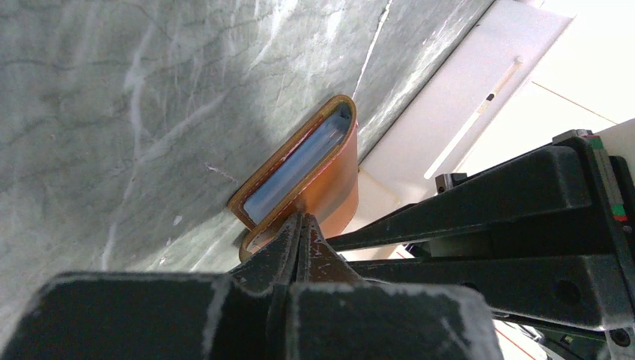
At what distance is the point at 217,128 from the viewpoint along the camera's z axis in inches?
3.91

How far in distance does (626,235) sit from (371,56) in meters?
0.12

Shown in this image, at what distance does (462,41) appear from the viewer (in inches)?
10.44

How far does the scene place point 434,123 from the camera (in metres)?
0.25

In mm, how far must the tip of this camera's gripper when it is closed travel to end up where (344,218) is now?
58

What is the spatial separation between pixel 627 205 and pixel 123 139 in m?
0.15

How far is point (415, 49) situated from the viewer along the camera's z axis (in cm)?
19.3

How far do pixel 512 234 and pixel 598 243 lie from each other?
25 mm

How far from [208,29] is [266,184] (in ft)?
0.24

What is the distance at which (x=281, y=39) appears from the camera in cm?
9.6

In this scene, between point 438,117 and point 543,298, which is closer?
point 543,298

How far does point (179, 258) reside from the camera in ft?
0.43

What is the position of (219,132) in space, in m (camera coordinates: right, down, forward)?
(-0.030, -0.016, 0.101)

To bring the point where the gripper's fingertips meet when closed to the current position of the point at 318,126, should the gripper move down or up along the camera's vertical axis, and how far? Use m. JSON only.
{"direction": "up", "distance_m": 0.042}

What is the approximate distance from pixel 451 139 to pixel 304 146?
14.7cm

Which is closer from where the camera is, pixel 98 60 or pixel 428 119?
pixel 98 60

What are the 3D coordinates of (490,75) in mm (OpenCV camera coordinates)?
(135, -82, 248)

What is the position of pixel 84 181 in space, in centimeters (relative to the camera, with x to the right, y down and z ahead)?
(-5.4, 0.0, 7.5)

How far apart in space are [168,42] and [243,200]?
0.248ft

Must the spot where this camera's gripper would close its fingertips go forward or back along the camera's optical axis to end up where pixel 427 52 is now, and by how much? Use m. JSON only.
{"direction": "forward", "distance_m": 0.068}

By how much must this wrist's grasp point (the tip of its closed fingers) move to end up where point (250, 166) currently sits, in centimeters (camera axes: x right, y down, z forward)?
(-2.0, -2.3, -2.0)

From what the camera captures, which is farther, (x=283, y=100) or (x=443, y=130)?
(x=443, y=130)

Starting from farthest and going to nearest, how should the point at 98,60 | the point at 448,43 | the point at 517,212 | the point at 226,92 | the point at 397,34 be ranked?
1. the point at 448,43
2. the point at 397,34
3. the point at 517,212
4. the point at 226,92
5. the point at 98,60

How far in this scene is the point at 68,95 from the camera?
0.06 meters

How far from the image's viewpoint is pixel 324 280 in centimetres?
7.6

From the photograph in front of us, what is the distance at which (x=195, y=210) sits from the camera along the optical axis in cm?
11.7

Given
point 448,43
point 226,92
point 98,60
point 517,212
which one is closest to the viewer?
point 98,60
